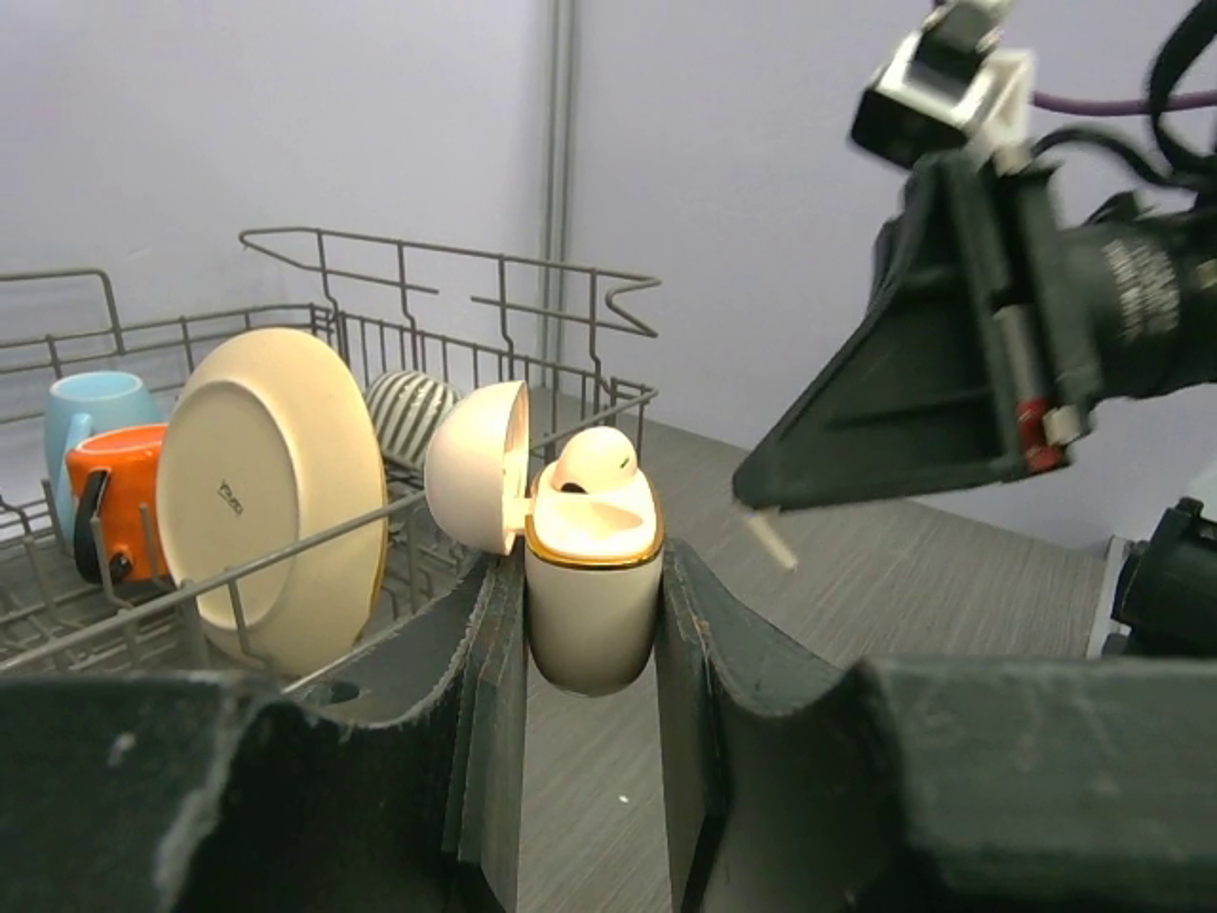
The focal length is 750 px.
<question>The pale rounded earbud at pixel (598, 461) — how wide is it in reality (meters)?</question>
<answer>0.014 m</answer>
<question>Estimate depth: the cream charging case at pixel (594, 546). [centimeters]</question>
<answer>11.4 cm</answer>
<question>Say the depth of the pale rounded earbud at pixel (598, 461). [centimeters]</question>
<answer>12.7 cm</answer>
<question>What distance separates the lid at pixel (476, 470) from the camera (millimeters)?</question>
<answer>111 mm</answer>
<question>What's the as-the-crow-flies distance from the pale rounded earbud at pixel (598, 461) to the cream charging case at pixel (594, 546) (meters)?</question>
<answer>0.019 m</answer>
